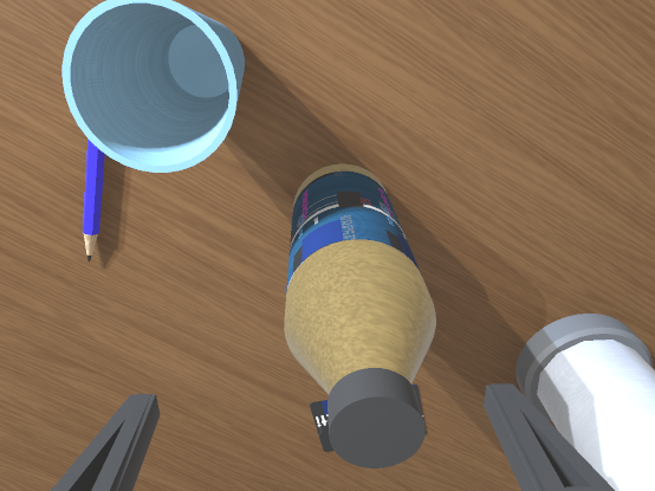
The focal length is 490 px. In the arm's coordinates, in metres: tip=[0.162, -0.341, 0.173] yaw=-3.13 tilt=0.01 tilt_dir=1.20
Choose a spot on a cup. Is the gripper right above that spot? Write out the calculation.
Cup: at (153, 82)
Where the gripper would land: (312, 146)
Gap right in the image ≈ -0.082 m
Gap up in the image ≈ 0.046 m
Image right, in the arm's axes = (cos(yaw), sin(yaw)) = (cos(-3.13), sin(-3.13)) = (-1.000, -0.012)
Image up, in the arm's axes = (-sin(yaw), cos(yaw)) = (0.012, -1.000)
Move = gap right × image right + gap up × image up = -0.082 × (-1.000, -0.012) + 0.046 × (0.012, -1.000) = (0.083, -0.045) m
Target = tip + move = (0.162, -0.341) + (0.083, -0.045) = (0.245, -0.386) m
Length of the move = √(0.083² + (-0.045)²) = 0.094 m
Lined up (within 0.02 m)? 0.094 ≥ 0.02, so no
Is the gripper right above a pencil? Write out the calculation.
Pencil: at (92, 196)
Where the gripper would land: (312, 146)
Gap right in the image ≈ -0.139 m
Gap up in the image ≈ -0.024 m
Image right, in the arm's axes = (cos(yaw), sin(yaw)) = (cos(-3.13), sin(-3.13)) = (-1.000, -0.012)
Image up, in the arm's axes = (-sin(yaw), cos(yaw)) = (0.012, -1.000)
Move = gap right × image right + gap up × image up = -0.139 × (-1.000, -0.012) + (-0.024) × (0.012, -1.000) = (0.139, 0.026) m
Target = tip + move = (0.162, -0.341) + (0.139, 0.026) = (0.301, -0.315) m
Length of the move = √(0.139² + 0.026²) = 0.141 m
Lined up (within 0.02 m)? 0.141 ≥ 0.02, so no
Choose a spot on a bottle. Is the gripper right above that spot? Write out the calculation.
Bottle: at (358, 314)
Where the gripper would land: (312, 146)
Gap right in the image ≈ 0.015 m
Gap up in the image ≈ -0.023 m
Image right, in the arm's axes = (cos(yaw), sin(yaw)) = (cos(-3.13), sin(-3.13)) = (-1.000, -0.012)
Image up, in the arm's axes = (-sin(yaw), cos(yaw)) = (0.012, -1.000)
Move = gap right × image right + gap up × image up = 0.015 × (-1.000, -0.012) + (-0.023) × (0.012, -1.000) = (-0.015, 0.023) m
Target = tip + move = (0.162, -0.341) + (-0.015, 0.023) = (0.147, -0.318) m
Length of the move = √((-0.015)² + 0.023²) = 0.027 m
Lined up (within 0.02 m)? 0.027 ≥ 0.02, so no
